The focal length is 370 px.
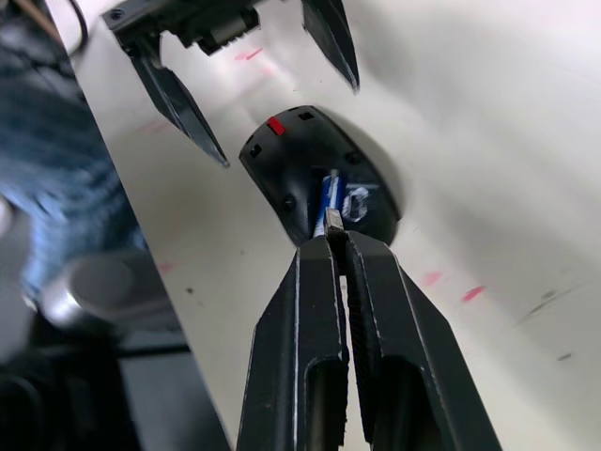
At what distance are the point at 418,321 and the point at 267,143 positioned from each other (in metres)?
0.168

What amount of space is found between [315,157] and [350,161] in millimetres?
19

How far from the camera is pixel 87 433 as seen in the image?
0.283m

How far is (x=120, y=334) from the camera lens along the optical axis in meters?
0.385

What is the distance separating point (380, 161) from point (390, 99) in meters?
0.044

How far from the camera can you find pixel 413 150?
21.0 centimetres

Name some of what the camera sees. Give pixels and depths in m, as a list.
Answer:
- blue battery (331, 198): 0.185 m

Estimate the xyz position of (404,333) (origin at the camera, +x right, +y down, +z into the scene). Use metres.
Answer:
(0.018, 0.018, 0.062)

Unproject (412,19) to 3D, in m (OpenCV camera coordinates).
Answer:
(0.078, -0.139, 0.246)

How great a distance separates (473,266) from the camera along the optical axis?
17.6 cm

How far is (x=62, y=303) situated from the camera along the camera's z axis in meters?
0.358

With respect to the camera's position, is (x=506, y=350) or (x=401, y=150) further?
(x=401, y=150)

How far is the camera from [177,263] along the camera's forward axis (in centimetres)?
22.4

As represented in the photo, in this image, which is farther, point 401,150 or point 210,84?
point 210,84

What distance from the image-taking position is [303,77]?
255 mm

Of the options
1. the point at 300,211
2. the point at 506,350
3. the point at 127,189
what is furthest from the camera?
the point at 127,189

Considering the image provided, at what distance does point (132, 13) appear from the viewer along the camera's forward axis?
0.532 feet
